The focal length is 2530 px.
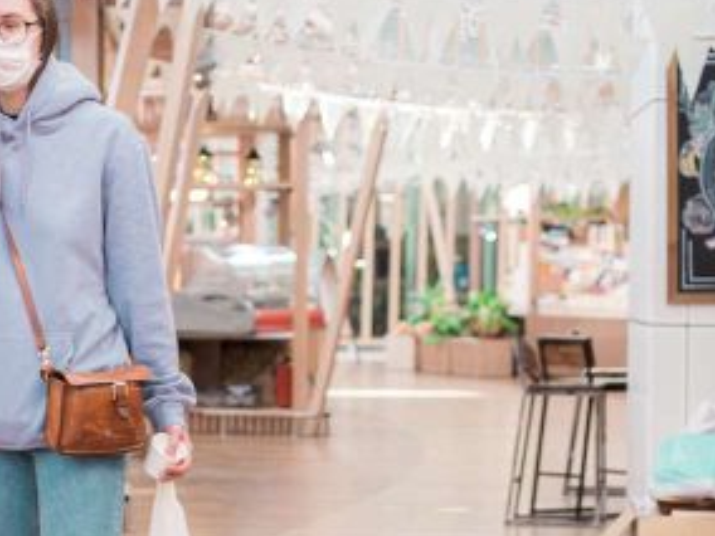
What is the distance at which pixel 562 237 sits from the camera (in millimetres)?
38976

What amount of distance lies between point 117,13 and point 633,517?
192 inches

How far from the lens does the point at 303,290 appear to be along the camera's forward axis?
1862cm

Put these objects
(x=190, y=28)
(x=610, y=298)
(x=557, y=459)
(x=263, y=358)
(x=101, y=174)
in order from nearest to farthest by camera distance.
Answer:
1. (x=101, y=174)
2. (x=190, y=28)
3. (x=557, y=459)
4. (x=263, y=358)
5. (x=610, y=298)

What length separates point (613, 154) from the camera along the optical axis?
25.6 meters

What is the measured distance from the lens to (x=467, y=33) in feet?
41.7

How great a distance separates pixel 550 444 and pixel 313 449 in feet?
5.49

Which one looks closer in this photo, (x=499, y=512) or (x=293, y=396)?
(x=499, y=512)

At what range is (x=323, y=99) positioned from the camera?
17.7 m

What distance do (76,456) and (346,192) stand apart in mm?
35492

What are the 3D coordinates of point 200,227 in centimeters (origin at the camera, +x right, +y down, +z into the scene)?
(-244, -63, 3923)

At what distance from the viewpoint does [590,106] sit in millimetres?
19433

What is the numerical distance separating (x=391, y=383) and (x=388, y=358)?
15.6 ft

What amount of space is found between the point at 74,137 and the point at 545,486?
9.98 meters

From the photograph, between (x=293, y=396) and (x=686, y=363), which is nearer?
(x=686, y=363)

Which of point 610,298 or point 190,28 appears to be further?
point 610,298

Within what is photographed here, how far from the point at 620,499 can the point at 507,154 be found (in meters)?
12.3

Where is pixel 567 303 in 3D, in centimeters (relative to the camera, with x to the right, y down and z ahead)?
(256, 43, 3119)

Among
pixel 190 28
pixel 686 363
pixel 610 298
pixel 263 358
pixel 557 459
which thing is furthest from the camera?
pixel 610 298

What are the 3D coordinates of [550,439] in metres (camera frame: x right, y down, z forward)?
(1.35, 1.20, 17.89)

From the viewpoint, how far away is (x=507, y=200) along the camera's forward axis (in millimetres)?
31669

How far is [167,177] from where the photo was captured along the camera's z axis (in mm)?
15100

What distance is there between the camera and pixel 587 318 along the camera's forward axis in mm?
30051
